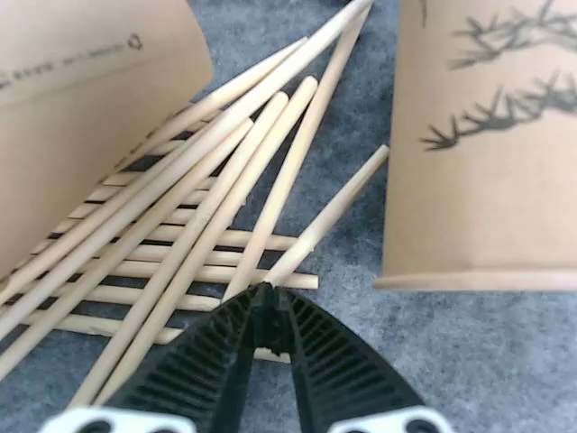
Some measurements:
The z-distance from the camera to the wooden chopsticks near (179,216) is 5.4 inches.
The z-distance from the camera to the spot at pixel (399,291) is 5.2 inches.
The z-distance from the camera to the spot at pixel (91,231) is 5.3 inches.
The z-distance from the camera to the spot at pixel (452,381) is 5.0 inches.
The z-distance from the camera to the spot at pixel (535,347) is 5.0 inches.
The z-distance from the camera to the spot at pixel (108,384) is 5.2 inches.
